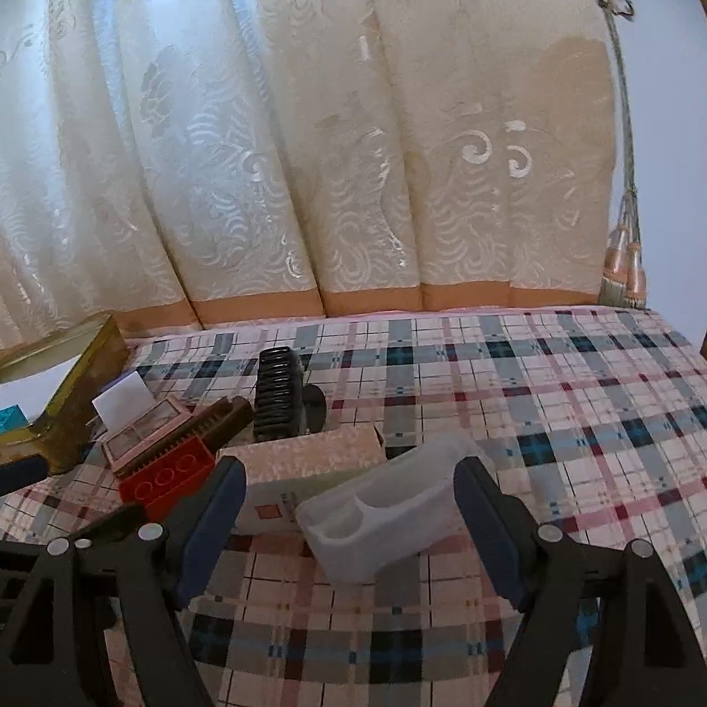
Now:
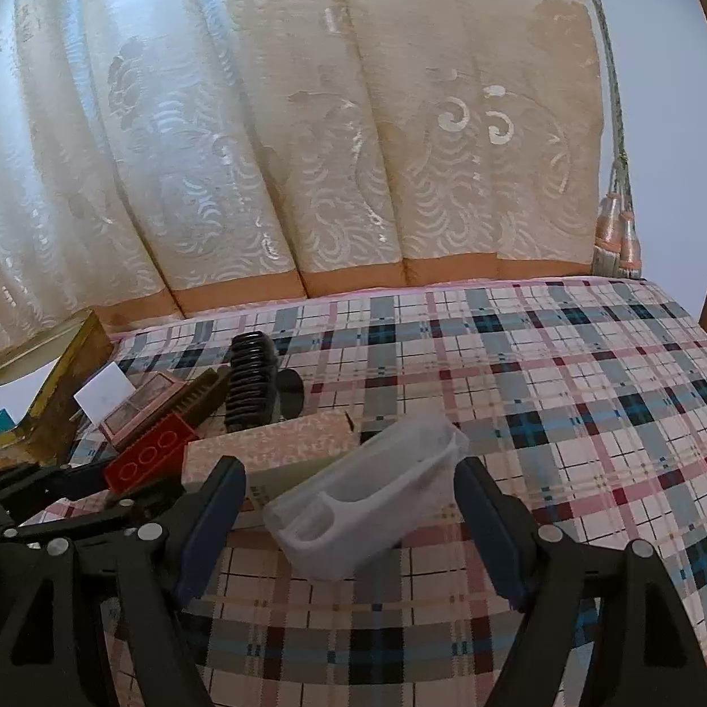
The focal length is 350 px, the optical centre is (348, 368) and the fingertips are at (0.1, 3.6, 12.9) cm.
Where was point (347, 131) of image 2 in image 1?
[375, 158]
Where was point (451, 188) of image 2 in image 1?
[470, 218]
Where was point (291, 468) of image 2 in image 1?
[322, 477]
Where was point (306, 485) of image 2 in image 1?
[342, 492]
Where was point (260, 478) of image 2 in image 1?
[292, 485]
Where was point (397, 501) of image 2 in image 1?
[423, 509]
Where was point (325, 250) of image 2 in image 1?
[346, 271]
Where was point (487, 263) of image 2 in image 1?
[500, 291]
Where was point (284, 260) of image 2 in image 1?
[306, 278]
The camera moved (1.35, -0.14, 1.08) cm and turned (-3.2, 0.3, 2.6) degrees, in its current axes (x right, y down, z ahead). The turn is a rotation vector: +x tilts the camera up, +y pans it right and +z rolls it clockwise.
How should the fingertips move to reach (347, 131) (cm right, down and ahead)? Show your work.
In image 1: (375, 158)
Lens distortion: too large to triangulate
Depth by eye ≈ 23.0 cm
Right of the camera ≈ -0.1 cm
Down from the camera ≈ -18.8 cm
Offset = (right, down, depth) - fingertips = (-0.1, -18.8, 23.0) - (0.1, 3.6, 12.9) = (-0.2, -22.4, 10.1) cm
Between the fingers? no
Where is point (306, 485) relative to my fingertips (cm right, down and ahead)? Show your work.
In image 1: (342, 492)
Lens distortion: small
Without the rotation = (342, 492) rotated by (3.2, -0.3, -2.6) degrees = (345, 471)
Parallax in x = 345 - 306 = 39 px
Pixels from centre = 345 - 348 = -3 px
Depth = (focal length * move right - pixels from centre * move ahead) / parallax = (350 * 1.35 - (-3) * 1.08) / 39 = (472.5 - (-3.24)) / 39 = 475.74 / 39 = 12.2 cm
Right of the camera ≈ -1.5 cm
Down from the camera ≈ 4.3 cm
Offset = (right, down, depth) - fingertips = (-1.5, 4.3, 12.2) - (0.1, 3.6, 12.9) = (-1.6, 0.7, -0.7) cm
Between the fingers? yes
